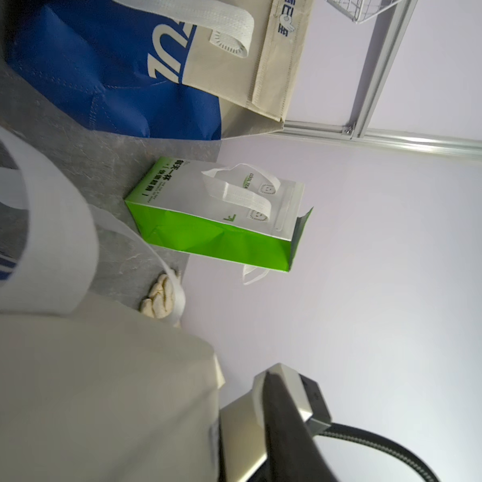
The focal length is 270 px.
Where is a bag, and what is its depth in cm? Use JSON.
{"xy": [143, 74], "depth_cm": 22.0}
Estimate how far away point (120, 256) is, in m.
0.458
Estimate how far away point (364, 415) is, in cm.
65.5
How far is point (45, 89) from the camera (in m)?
0.277
